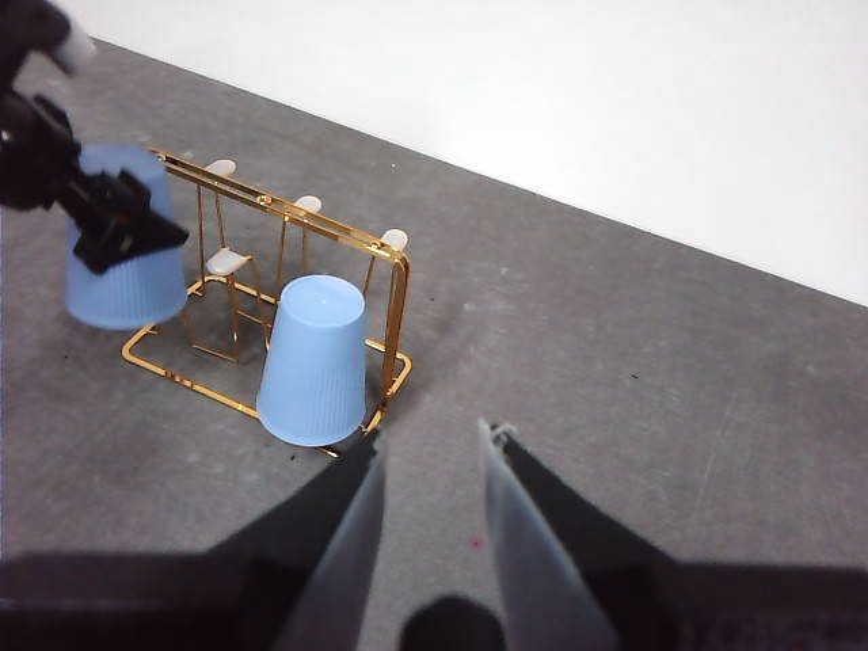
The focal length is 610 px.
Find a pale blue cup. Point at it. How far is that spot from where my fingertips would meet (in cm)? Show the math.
Where the fingertips would meet: pixel (444, 441), depth ≈ 13.4 cm
Pale blue cup: pixel (312, 389), depth ≈ 41.1 cm
Ahead = object depth − fingertip depth = 41.1 − 13.4 = 27.7 cm
Right of the fingertips ≈ -8.9 cm
Down from the fingertips ≈ 1.9 cm
Straight-line distance = √(ahead² + right² + down²) = √(27.7² + (-8.9)² + 1.9²) = 29.2 cm
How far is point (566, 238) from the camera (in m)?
0.772
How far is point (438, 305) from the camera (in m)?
0.640
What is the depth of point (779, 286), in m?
0.780
